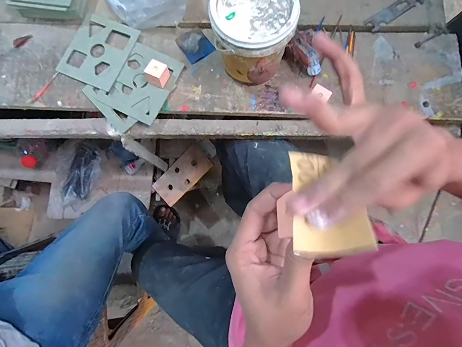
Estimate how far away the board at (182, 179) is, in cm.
76.1
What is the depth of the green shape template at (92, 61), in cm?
47.9
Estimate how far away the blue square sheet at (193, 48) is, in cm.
48.4
